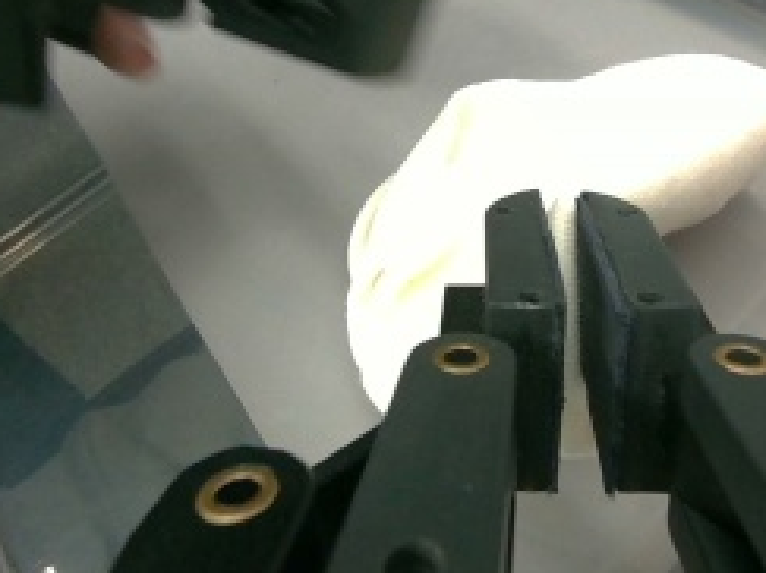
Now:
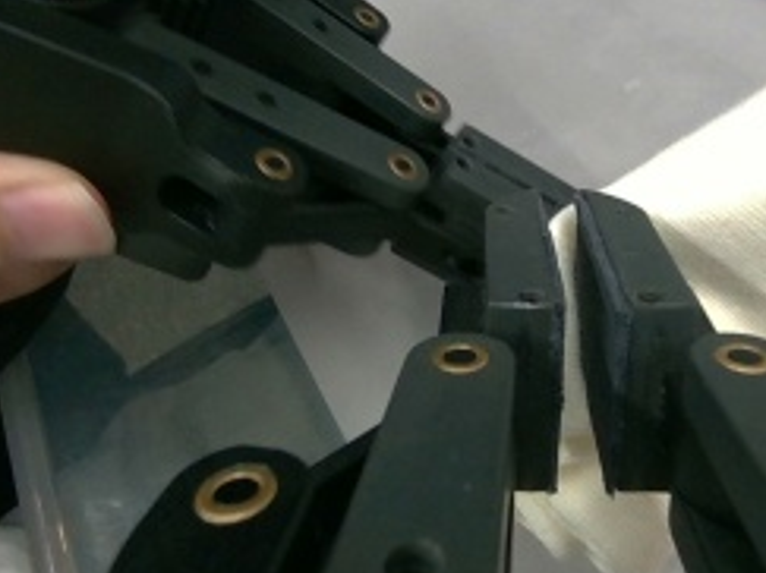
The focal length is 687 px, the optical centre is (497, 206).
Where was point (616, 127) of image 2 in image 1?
[436, 83]
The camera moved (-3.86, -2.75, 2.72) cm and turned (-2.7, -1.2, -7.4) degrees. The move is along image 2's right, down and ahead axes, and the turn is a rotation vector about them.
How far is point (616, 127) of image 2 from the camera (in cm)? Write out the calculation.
Same point in image 1: (436, 83)
Lens distortion: small
Without the rotation = (436, 83) rotated by (2.7, 1.2, 7.4) degrees = (468, 44)
Shift in x = 468 - 616 = -148 px
Pixels from centre = 468 - 497 = -29 px
Depth = (focal length * move right - pixels from centre * move ahead) / shift = (687 * (-3.86) - (-29) * 2.72) / (-148) = (-2651.82 - (-78.88)) / (-148) = -2572.94 / (-148) = 17.4 cm
